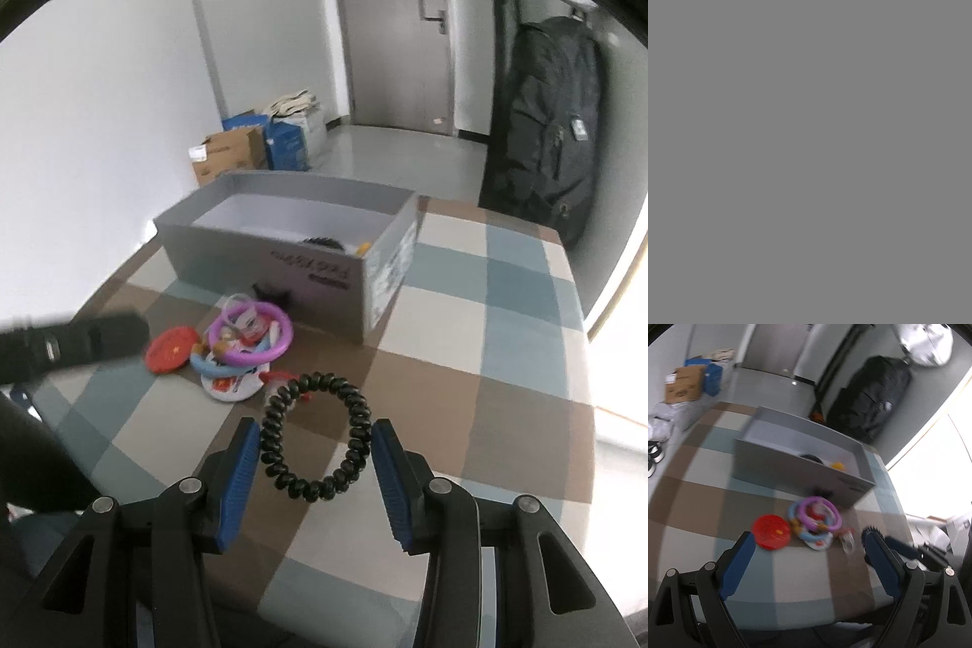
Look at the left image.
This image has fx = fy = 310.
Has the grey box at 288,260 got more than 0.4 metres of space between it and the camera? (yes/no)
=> No.
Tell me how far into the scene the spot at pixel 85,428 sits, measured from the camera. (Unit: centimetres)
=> 15.8
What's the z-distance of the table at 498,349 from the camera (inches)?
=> 6.8
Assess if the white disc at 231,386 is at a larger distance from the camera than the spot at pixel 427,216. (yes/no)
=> No.
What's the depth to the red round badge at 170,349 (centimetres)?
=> 19.1
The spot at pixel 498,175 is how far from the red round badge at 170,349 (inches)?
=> 21.0
